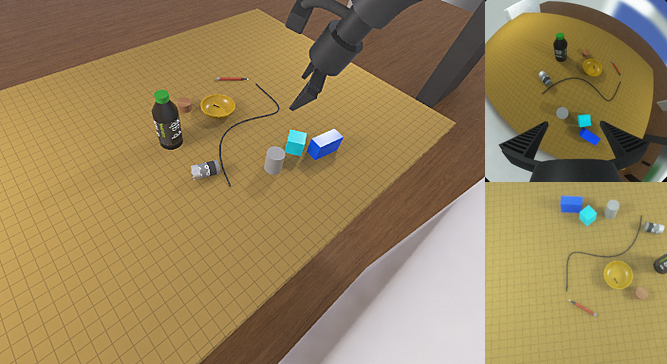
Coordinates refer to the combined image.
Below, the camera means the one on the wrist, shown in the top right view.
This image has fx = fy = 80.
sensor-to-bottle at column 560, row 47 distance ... 260 mm
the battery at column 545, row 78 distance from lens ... 295 mm
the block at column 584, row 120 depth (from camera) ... 271 mm
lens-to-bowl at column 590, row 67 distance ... 364 mm
